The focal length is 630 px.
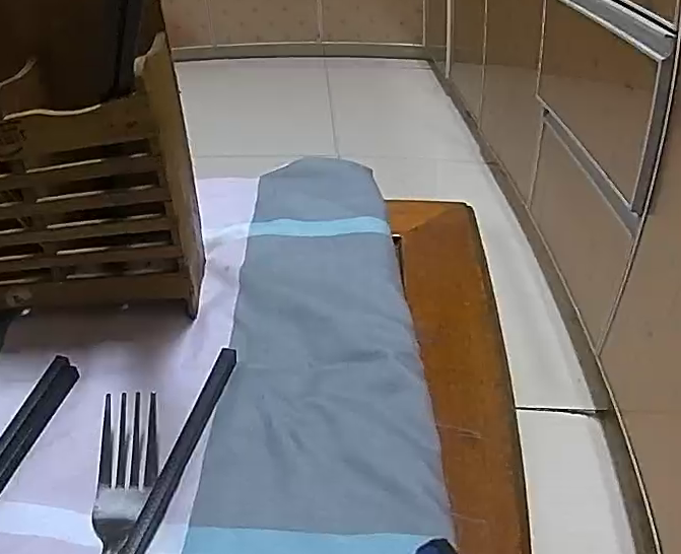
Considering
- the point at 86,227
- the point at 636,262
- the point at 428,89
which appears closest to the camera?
the point at 86,227

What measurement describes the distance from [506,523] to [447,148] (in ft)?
4.69

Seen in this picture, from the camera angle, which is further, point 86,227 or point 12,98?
point 86,227

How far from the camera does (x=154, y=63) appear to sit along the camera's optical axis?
0.26 meters

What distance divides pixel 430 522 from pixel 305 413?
0.07 m

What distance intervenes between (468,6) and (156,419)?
1.55m

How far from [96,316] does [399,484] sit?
19.1 centimetres

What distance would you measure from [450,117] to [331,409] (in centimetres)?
161.4

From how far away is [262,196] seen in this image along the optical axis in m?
0.41

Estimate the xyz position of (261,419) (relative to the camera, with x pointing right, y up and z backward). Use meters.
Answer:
(-0.033, -0.061, -0.263)

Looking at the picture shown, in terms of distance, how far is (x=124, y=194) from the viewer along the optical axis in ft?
0.91

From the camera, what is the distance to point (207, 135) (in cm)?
163.1

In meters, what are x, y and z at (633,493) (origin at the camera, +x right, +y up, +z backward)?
(0.399, -0.252, -0.718)

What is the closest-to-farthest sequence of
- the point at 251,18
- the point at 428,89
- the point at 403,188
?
the point at 403,188 → the point at 428,89 → the point at 251,18

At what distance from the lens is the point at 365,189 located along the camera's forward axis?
1.351 ft

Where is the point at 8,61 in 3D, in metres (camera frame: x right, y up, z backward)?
(-0.166, 0.122, -0.285)

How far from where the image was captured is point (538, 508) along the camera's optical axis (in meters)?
0.73

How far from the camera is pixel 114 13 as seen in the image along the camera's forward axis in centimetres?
21.2

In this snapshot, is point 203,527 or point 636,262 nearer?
point 203,527

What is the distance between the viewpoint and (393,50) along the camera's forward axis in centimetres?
219.6

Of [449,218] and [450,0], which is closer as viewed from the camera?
[449,218]

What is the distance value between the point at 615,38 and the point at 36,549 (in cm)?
84.5

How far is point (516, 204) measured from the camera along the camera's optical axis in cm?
128.5
